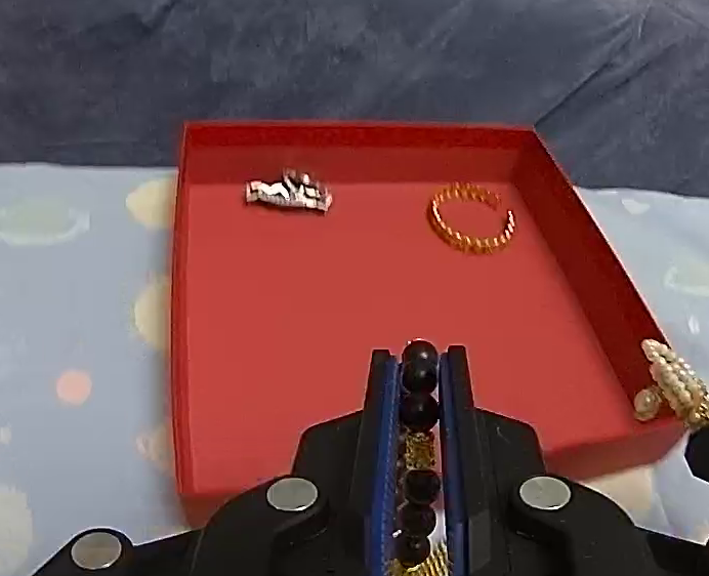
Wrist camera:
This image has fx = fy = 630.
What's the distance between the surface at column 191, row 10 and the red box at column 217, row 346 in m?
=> Close to 0.591 meters.
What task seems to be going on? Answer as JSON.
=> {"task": "sorting jewelry using a red box"}
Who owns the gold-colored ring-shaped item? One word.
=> Unknown
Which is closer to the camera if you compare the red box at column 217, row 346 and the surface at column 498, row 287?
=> I'd say the red box at column 217, row 346.
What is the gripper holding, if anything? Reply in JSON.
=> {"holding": "a strand of dark beads with a gold-colored piece"}
